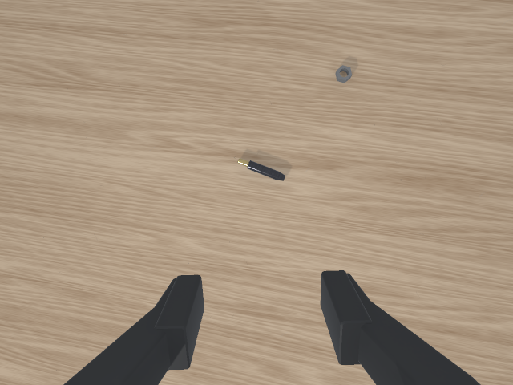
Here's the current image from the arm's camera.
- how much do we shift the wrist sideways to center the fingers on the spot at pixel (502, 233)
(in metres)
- 0.216 metres to the right.
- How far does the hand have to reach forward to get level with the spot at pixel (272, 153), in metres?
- 0.190 metres.
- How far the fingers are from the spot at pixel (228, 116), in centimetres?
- 21.6 centimetres.
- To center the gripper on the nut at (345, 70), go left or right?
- Right.
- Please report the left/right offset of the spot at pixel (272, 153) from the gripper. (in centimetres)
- 1.4 centimetres to the right.
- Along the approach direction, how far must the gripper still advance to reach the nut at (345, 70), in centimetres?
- 20.5 centimetres.
